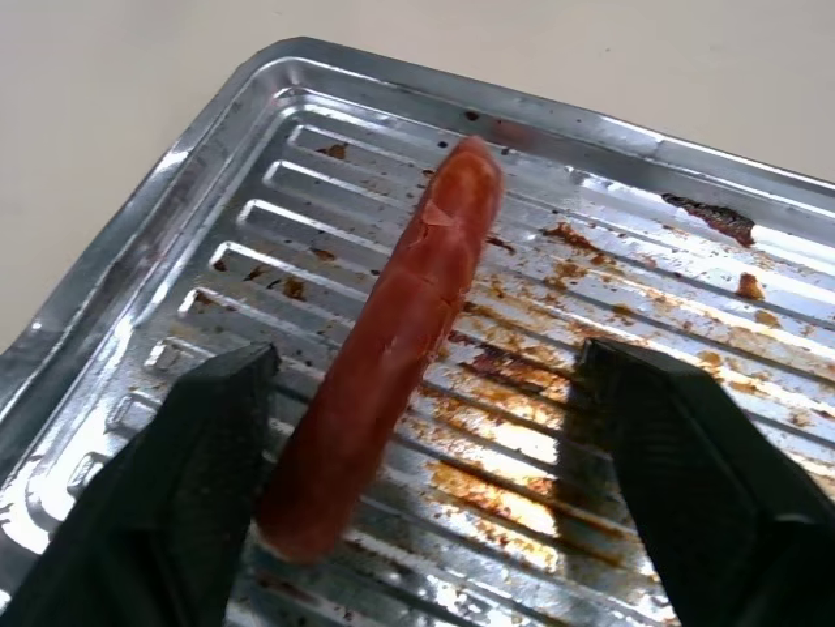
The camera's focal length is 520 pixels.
How wide does the hand have to open to take the small dark red sausage?
0.017 meters.
In the real world, how long is the small dark red sausage?
(a) 0.095 meters (b) 0.048 meters
(a)
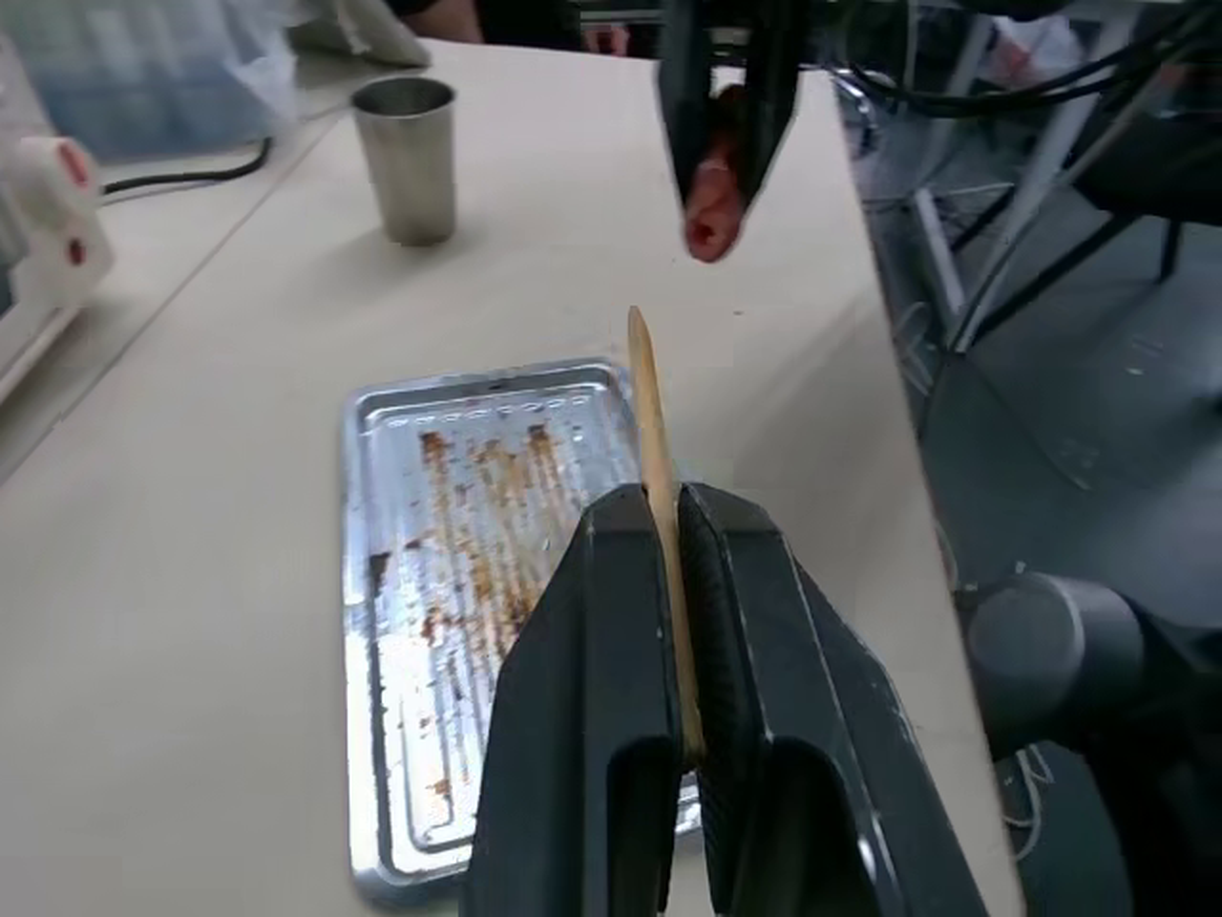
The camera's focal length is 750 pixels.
How wide does the hand have to open to take the cup?
(a) 0.050 meters (b) 0.013 meters (c) 0.025 meters
(a)
In the real world, how long is the cup?
(a) 0.097 meters (b) 0.059 meters
(a)
